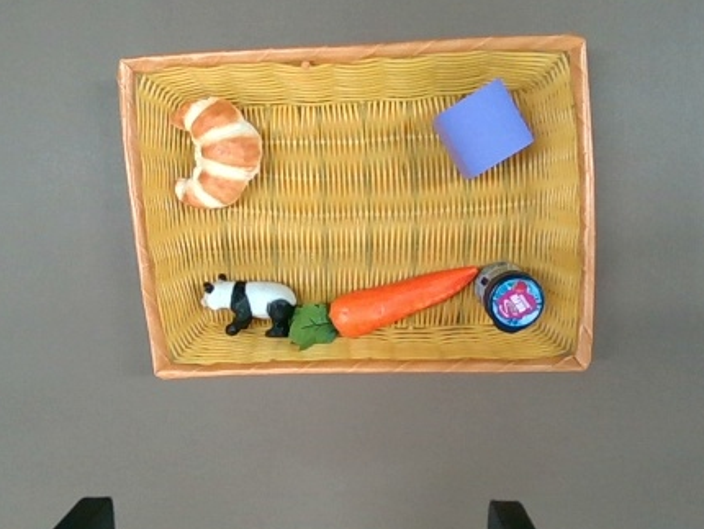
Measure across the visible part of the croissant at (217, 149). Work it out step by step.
Physical span ≈ 9.5 cm
Edge pixels: (215, 98), (220, 206)
Span in pixels = √((220 − 215)² + (206 − 98)²) = 108 px
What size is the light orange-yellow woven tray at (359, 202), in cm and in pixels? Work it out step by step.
Physical span ≈ 39.8 cm
Edge pixels: (133, 214), (593, 202)
Span in pixels = √((593 − 133)² + (214 − 202)²) = 460 px
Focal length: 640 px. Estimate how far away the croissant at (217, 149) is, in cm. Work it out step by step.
Depth = focal length × physical span ÷ span in pixels = 640 × 9.5 ÷ 108 = 56.3 cm
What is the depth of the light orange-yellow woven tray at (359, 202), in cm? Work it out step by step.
Depth = focal length × physical span ÷ span in pixels = 640 × 39.8 ÷ 460 = 55.4 cm
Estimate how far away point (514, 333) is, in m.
0.589
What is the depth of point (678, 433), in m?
0.627
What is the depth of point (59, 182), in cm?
62.6
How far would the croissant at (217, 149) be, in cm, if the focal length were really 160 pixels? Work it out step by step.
Depth = focal length × physical span ÷ span in pixels = 160 × 9.5 ÷ 108 = 14.1 cm
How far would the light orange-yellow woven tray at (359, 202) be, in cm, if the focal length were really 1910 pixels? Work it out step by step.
Depth = focal length × physical span ÷ span in pixels = 1910 × 39.8 ÷ 460 = 165.3 cm
